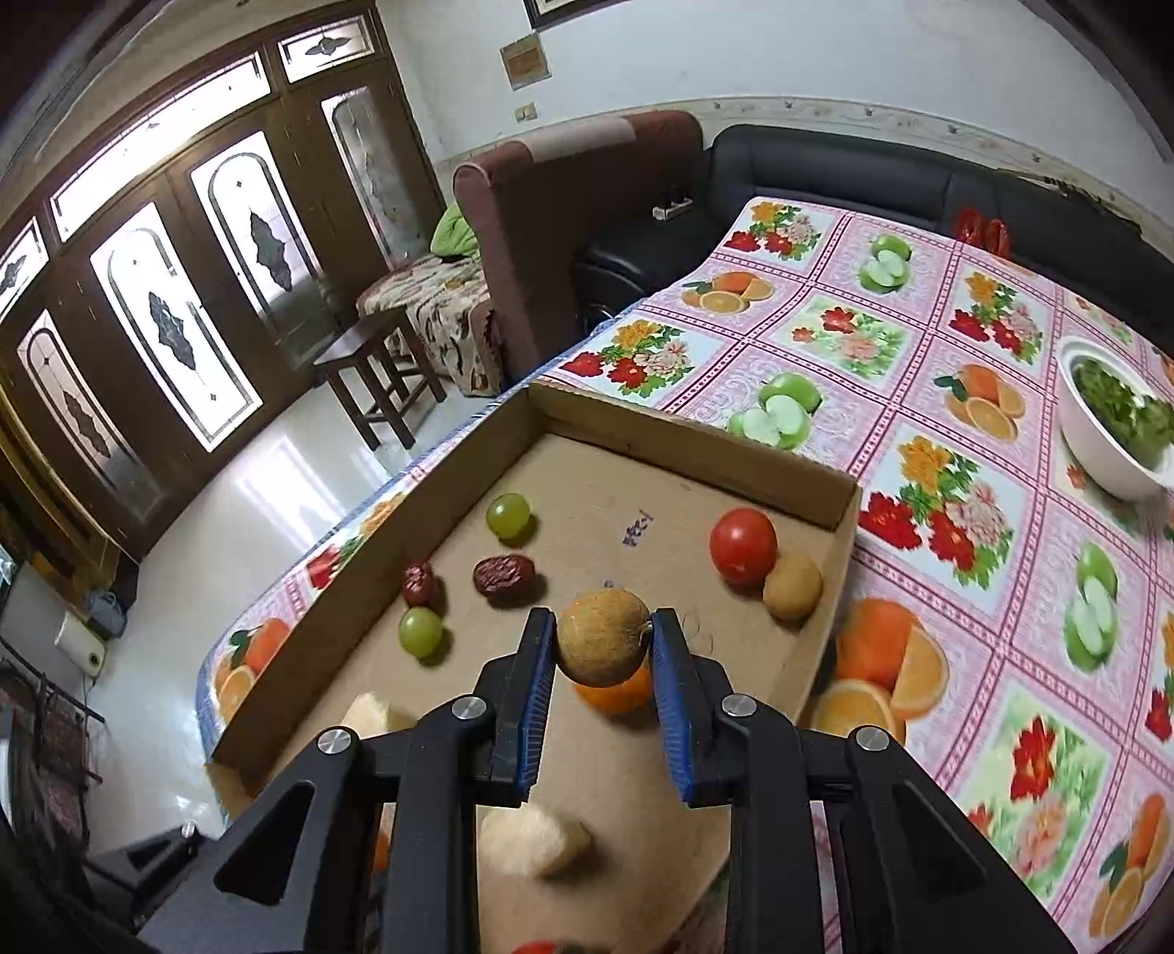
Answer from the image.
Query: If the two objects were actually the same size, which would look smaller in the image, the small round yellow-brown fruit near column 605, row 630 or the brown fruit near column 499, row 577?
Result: The brown fruit.
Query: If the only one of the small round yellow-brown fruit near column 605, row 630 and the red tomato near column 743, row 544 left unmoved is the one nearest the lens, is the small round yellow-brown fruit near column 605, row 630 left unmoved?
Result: Yes.
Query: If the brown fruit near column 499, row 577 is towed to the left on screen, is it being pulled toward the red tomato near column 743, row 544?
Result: No.
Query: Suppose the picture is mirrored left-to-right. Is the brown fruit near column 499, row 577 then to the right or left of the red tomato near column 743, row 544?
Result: Right.
